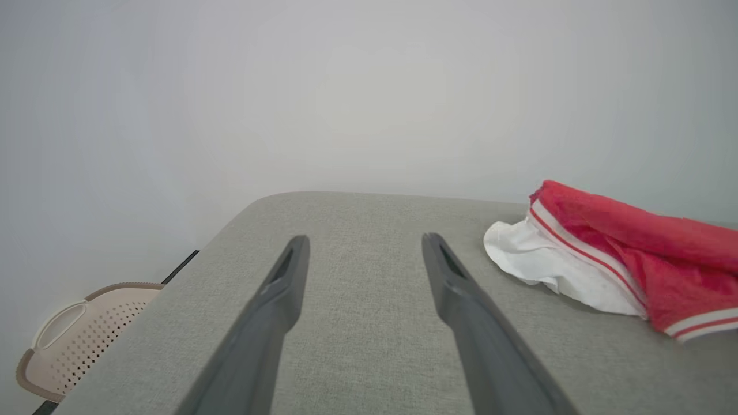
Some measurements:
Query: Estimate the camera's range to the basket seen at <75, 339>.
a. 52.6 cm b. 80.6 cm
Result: a.
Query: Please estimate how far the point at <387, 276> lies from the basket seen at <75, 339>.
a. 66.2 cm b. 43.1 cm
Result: a.
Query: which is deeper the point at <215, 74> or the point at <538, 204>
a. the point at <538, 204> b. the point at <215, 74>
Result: b.
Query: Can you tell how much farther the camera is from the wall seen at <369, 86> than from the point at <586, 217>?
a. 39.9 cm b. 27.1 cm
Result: b.
